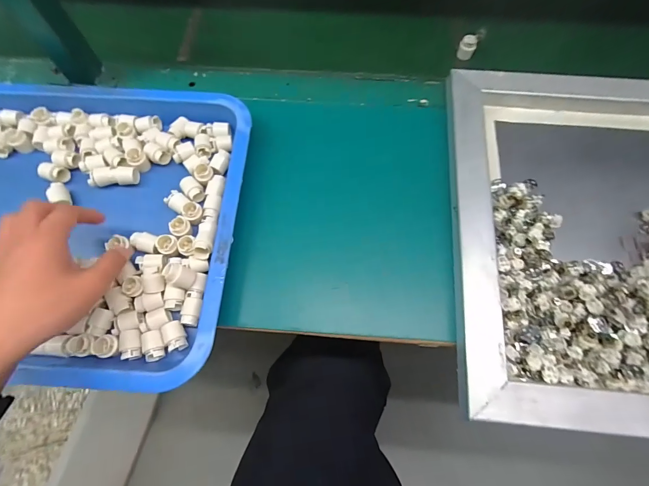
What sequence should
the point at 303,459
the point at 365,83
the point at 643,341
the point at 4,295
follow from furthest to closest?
1. the point at 365,83
2. the point at 303,459
3. the point at 643,341
4. the point at 4,295

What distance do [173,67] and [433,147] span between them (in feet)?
1.272

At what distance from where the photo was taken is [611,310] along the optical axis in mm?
323

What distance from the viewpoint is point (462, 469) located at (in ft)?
2.997

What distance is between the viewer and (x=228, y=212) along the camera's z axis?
0.354 m

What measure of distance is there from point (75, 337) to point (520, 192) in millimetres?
501

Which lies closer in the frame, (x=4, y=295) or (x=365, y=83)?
(x=4, y=295)

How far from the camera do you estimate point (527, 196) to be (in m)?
0.386

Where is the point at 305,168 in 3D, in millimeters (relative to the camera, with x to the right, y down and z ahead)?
(-28, -109, 480)

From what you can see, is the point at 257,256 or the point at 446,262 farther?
the point at 257,256

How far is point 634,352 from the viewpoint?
31.0cm

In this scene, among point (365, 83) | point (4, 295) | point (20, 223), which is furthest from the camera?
point (365, 83)

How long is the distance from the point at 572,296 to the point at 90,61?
65.5 centimetres

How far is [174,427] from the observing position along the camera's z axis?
3.209 ft

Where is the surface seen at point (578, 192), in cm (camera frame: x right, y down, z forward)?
(33.8, -6.7, 43.8)

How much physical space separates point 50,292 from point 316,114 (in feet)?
1.201

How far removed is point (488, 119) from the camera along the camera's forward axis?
442 mm

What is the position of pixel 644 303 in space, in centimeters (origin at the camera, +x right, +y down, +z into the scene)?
(30.4, 5.8, 31.3)

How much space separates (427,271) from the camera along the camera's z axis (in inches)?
16.40

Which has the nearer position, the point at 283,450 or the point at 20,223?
the point at 20,223

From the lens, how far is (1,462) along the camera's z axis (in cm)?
90.1

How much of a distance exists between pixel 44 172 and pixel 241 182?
233 millimetres

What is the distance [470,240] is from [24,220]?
42.2cm
